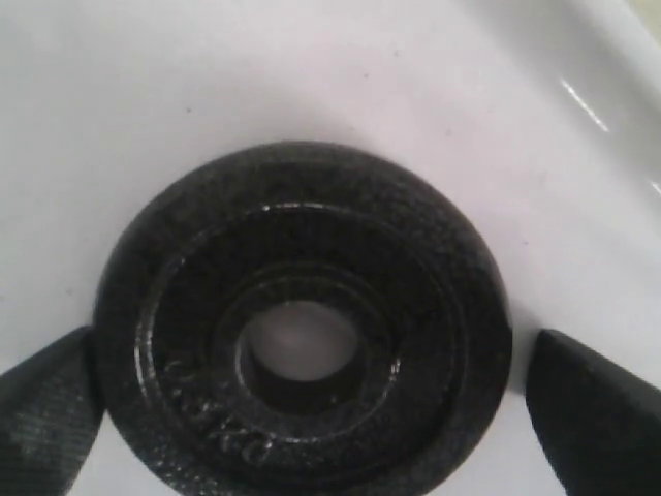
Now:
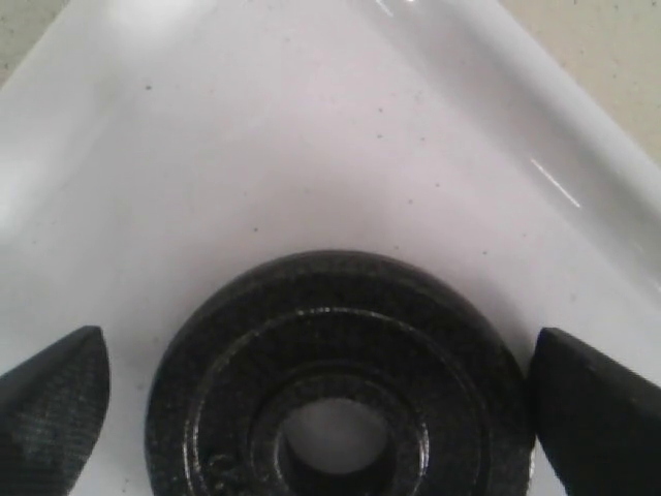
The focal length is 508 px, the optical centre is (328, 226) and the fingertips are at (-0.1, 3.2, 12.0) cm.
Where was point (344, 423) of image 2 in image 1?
[311, 327]
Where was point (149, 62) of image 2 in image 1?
out of view
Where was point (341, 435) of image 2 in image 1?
[307, 340]
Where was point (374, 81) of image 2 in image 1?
out of view
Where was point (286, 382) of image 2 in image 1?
[249, 284]
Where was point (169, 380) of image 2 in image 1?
[118, 281]
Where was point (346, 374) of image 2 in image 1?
[315, 276]
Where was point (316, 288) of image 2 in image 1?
[284, 181]
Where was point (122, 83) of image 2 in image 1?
out of view
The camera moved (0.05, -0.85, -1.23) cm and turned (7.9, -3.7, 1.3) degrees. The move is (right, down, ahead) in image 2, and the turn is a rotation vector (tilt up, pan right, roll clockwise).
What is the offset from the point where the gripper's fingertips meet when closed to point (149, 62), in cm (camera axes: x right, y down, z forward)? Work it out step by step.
Same point in image 1: out of view, so can't triangulate
Estimated depth ≈ 11.8 cm
Right of the camera = (x − centre x) × depth / focal length = (149 − 328) × 11.8 / 508 = -4.2 cm
Down from the camera = (y − centre y) × depth / focal length = (62 − 226) × 11.8 / 508 = -3.8 cm
Offset = (right, down, depth) − fingertips = (-4.2, -3.8, 11.8) − (-0.1, 3.2, 12.0) = (-4.1, -7.0, -0.2) cm
Between the fingers? no
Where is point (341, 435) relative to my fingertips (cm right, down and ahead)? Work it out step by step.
Same point in image 1: (307, 340)
Lens distortion: small, but the shift is too small to rely on once the turn is undone
Estimated depth ≈ 12.6 cm
Right of the camera = (x − centre x) × depth / focal length = (341 − 328) × 12.6 / 508 = 0.3 cm
Down from the camera = (y − centre y) × depth / focal length = (435 − 226) × 12.6 / 508 = 5.2 cm
Offset = (right, down, depth) − fingertips = (0.3, 5.2, 12.6) − (-0.1, 3.2, 12.0) = (0.4, 2.0, 0.6) cm
Between the fingers? no
